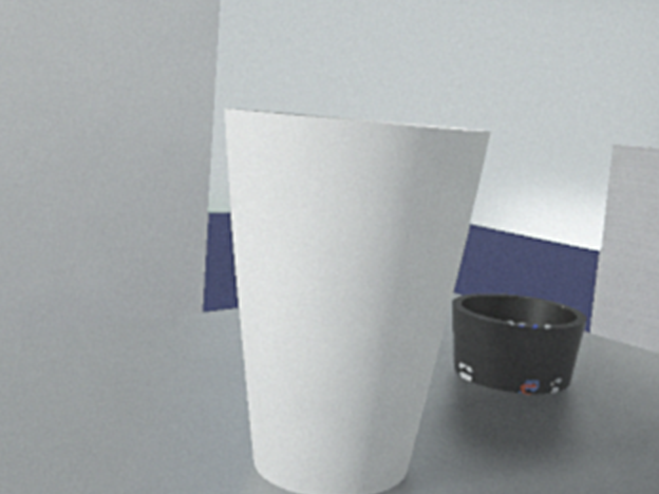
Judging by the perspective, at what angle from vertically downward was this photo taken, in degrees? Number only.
80

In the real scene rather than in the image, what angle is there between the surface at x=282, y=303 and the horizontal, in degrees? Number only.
82

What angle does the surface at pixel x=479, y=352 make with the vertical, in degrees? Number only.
7

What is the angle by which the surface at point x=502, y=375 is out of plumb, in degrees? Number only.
7

